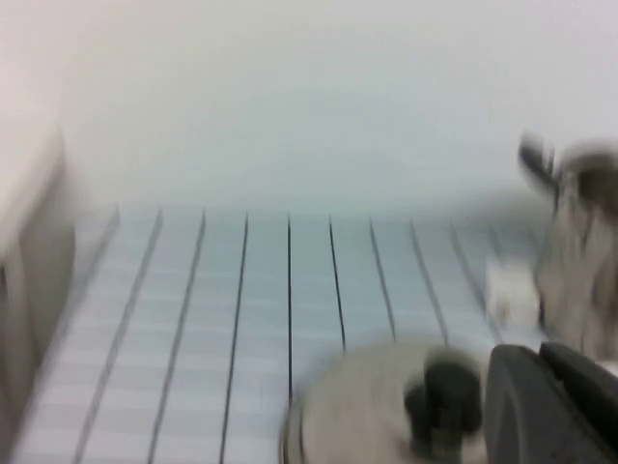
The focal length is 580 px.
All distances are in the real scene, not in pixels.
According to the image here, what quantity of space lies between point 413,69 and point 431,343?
0.299m

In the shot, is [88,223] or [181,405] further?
[88,223]

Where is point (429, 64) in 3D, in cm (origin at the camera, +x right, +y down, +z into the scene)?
(13.5, -19.1, 63.8)

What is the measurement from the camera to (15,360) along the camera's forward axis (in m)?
0.704

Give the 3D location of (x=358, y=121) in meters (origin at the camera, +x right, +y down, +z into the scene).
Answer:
(0.061, -0.136, 0.670)

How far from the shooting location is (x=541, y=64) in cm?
64.5

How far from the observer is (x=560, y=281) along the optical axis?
56.2 centimetres

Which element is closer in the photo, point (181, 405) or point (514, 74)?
point (181, 405)

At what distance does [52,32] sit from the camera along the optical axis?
23.59 inches

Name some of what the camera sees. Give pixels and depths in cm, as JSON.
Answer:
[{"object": "pot", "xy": [583, 251], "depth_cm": 52.6}]

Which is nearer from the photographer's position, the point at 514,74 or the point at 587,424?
the point at 587,424

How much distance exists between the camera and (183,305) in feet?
1.850

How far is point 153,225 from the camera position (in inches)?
27.01

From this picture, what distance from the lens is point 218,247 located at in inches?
25.79

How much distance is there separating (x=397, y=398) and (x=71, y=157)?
17.96 inches

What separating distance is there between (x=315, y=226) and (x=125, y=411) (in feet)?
1.102

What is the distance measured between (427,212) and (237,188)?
241 millimetres

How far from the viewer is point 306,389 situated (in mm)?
479
